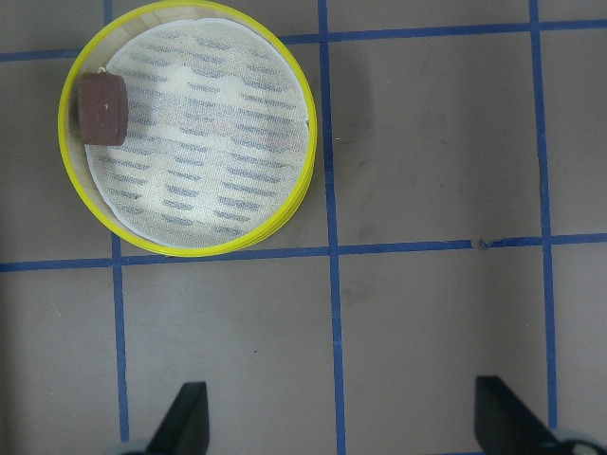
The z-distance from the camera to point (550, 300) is 49 cm.
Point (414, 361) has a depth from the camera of 49 cm.
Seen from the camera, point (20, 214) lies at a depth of 50 cm.
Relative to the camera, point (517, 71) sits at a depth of 49 cm.
